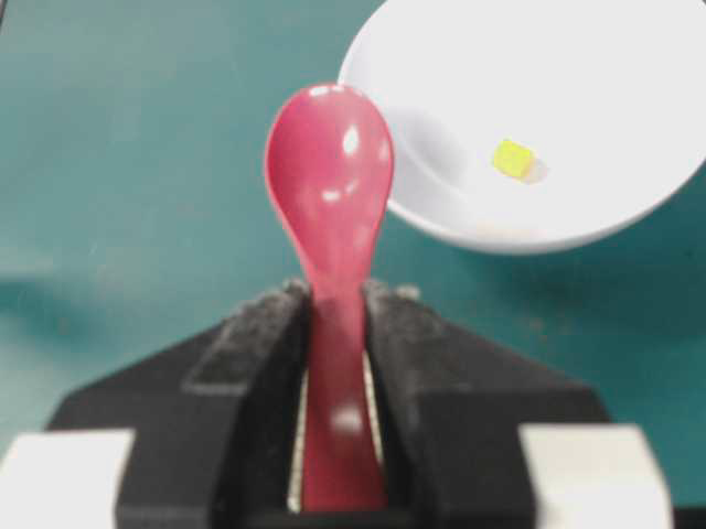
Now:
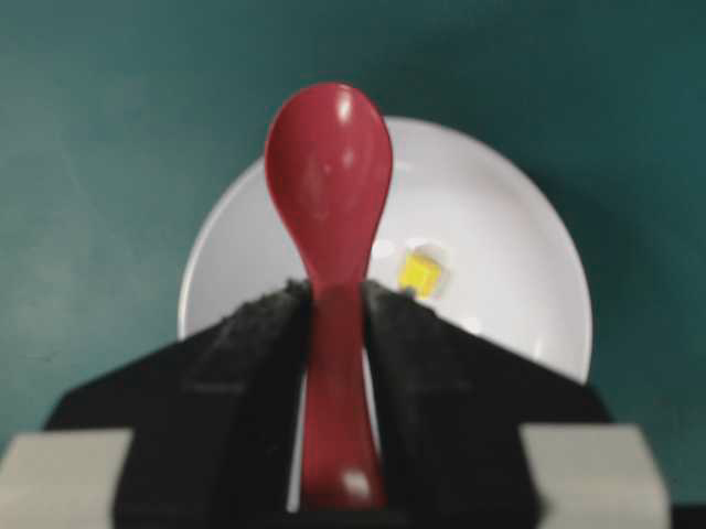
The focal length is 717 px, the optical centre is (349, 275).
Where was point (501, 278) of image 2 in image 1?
[622, 103]
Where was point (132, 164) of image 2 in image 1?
[283, 59]
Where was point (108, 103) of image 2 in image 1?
[269, 20]
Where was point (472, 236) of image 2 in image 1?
[593, 75]
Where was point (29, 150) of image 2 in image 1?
[194, 53]
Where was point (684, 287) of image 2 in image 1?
out of view
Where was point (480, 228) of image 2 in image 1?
[601, 65]
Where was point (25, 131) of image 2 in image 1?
[195, 41]
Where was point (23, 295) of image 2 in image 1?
[166, 155]
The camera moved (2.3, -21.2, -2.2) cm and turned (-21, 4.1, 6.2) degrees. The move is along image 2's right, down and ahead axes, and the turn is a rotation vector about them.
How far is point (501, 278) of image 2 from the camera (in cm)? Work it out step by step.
Same point in image 1: (622, 103)
Lens distortion: small
With the camera's turn undone = (622, 103) rotated by (21, -4.1, -6.2) degrees = (570, -241)
Disparity in y = -241 - 278 = -519 px
Pixels from centre = -241 - 275 = -516 px
Depth = (focal length * move down - pixels from centre * move ahead) / disparity = (717 * (-21.2) - (-516) * (-2.2)) / (-519) = (-15200.4 - 1135.2) / (-519) = -16335.6 / (-519) = 31.5 cm
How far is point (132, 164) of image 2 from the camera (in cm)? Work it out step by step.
Same point in image 1: (283, 59)
Lens distortion: small
With the camera's turn undone = (283, 59) rotated by (21, -4.1, -6.2) degrees = (166, -271)
Disparity in y = -271 - 164 = -435 px
Pixels from centre = -271 - 275 = -546 px
Depth = (focal length * move down - pixels from centre * move ahead) / disparity = (717 * (-21.2) - (-546) * (-2.2)) / (-435) = (-15200.4 - 1201.2) / (-435) = -16401.6 / (-435) = 37.7 cm
